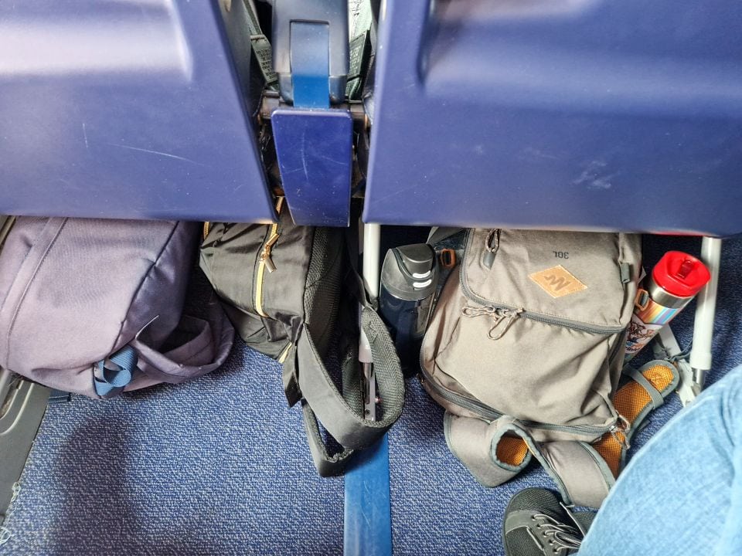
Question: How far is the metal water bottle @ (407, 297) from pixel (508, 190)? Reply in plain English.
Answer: Between the metal water bottle @ (407, 297) and pixel (508, 190), the distance is 0.283 meters.

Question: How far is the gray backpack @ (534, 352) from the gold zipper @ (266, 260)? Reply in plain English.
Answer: Between the gray backpack @ (534, 352) and the gold zipper @ (266, 260), the distance is 0.401 meters.

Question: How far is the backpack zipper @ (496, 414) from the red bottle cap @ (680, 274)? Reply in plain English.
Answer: Between the backpack zipper @ (496, 414) and the red bottle cap @ (680, 274), the distance is 0.333 meters.

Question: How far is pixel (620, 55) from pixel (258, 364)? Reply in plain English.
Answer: Between pixel (620, 55) and pixel (258, 364), the distance is 0.762 meters.

